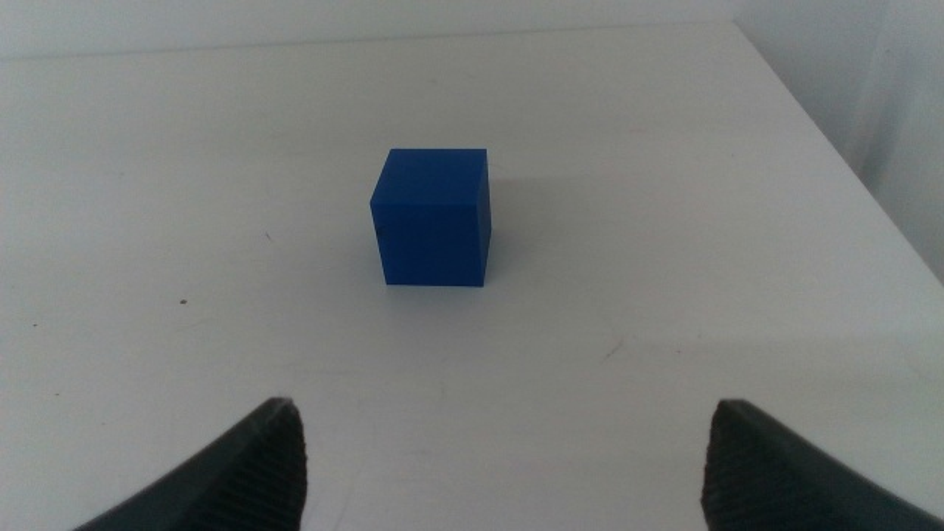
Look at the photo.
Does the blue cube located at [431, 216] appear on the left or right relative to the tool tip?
left
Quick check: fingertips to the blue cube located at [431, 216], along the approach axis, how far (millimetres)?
198 millimeters
